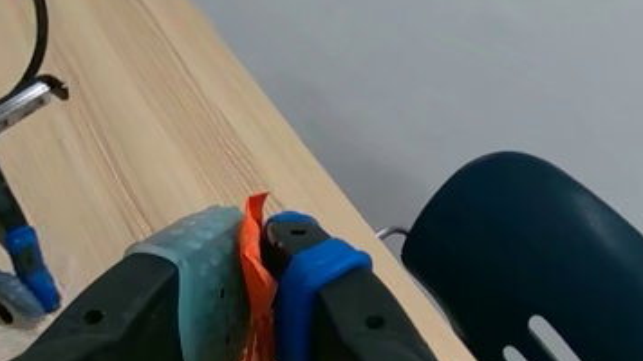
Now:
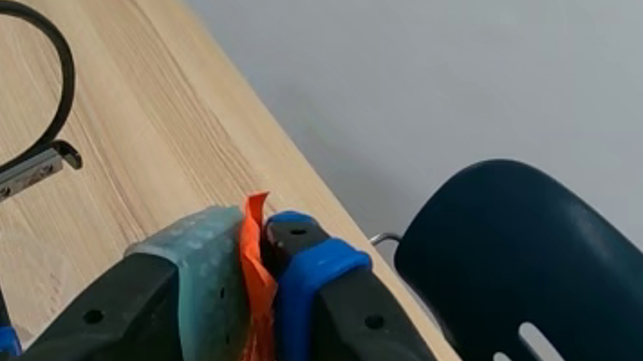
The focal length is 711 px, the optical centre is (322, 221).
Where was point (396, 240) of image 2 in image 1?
[403, 234]
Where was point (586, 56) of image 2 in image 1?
[592, 47]
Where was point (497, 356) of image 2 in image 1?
[507, 349]
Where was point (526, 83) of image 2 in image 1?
[532, 75]
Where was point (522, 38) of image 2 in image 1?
[528, 30]
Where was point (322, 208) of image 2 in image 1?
[327, 203]
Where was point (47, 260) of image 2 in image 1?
[54, 257]
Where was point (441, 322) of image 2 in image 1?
[450, 315]
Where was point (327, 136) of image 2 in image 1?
[333, 130]
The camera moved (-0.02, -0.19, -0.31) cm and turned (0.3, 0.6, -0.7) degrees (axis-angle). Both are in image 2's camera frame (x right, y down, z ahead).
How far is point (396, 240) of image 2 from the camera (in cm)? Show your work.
Match in image 1: (403, 234)
Lens distortion: small
Without the rotation = (403, 234) rotated by (-0.3, -0.6, 0.7) degrees = (395, 239)
Disparity in x = 395 - 396 = -1 px, too small to triangulate
Estimated depth ~ 89.7 cm
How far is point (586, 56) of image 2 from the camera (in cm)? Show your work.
Match in image 1: (592, 47)
Lens distortion: small
Without the rotation = (592, 47) rotated by (-0.3, -0.6, 0.7) degrees = (585, 55)
Disparity in x = 585 - 586 = -1 px, too small to triangulate
Estimated depth ~ 109.0 cm
